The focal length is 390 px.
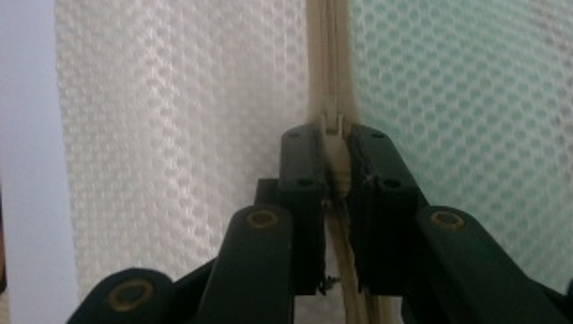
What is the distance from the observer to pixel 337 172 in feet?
0.312

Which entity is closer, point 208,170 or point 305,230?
point 305,230

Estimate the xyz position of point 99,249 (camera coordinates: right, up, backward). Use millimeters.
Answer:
(-57, -27, -121)

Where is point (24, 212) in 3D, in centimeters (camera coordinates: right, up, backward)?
(-7.9, -1.5, -11.9)

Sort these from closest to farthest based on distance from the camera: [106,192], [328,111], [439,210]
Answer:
[439,210] < [328,111] < [106,192]

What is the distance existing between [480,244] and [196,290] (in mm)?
47

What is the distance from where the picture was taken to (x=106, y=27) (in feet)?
0.389

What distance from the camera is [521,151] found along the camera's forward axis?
11.9cm

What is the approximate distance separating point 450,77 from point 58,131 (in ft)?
0.403

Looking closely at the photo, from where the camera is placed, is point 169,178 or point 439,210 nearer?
point 439,210

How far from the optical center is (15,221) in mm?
119

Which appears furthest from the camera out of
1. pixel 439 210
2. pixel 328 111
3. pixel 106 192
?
pixel 106 192

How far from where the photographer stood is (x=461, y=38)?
0.119 metres

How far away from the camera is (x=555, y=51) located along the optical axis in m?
0.115

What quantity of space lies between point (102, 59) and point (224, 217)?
0.203 ft

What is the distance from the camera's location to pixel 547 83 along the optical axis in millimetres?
116

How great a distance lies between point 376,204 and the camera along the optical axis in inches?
2.88

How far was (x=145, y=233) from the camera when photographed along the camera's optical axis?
11.9 centimetres

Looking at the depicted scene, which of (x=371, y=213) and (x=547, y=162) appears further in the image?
(x=547, y=162)

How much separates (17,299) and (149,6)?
0.097 meters

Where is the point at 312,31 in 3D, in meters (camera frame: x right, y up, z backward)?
(0.007, 0.035, -0.102)

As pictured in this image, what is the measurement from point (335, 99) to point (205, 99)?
42 mm
